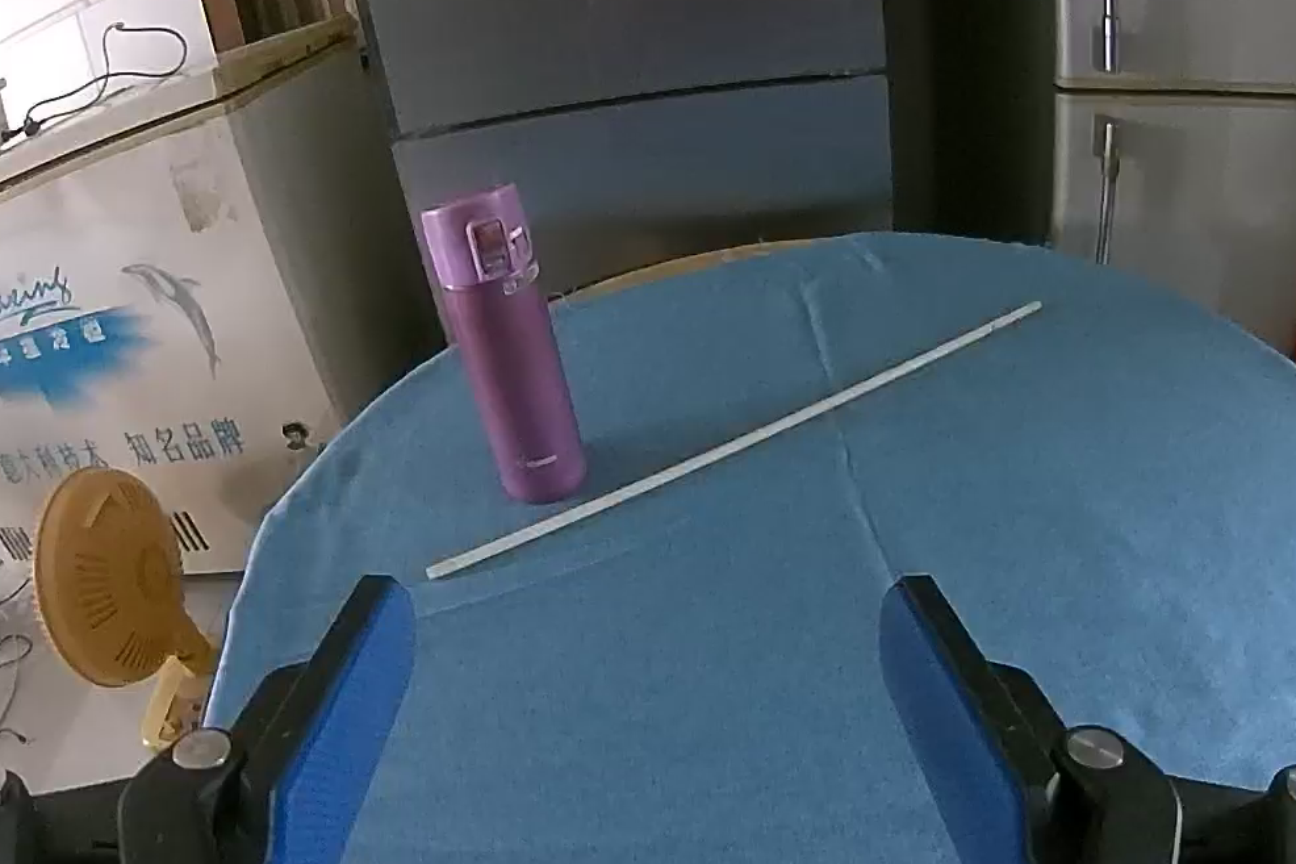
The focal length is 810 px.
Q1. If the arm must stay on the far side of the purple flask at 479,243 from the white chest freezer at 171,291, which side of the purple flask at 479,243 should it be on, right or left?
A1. right

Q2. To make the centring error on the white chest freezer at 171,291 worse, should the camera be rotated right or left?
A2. right

